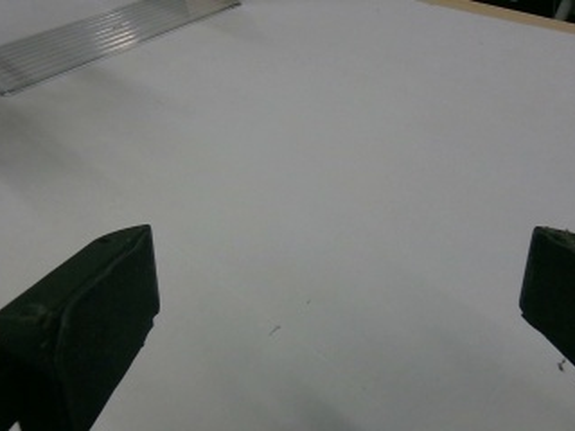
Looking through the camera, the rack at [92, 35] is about 37.5 cm away.
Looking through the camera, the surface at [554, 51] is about 31.8 cm away.
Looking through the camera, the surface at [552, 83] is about 28.4 cm away.
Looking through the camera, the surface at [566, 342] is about 7.8 cm away.
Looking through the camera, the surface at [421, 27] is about 36.3 cm away.
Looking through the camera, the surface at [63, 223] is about 21.2 cm away.
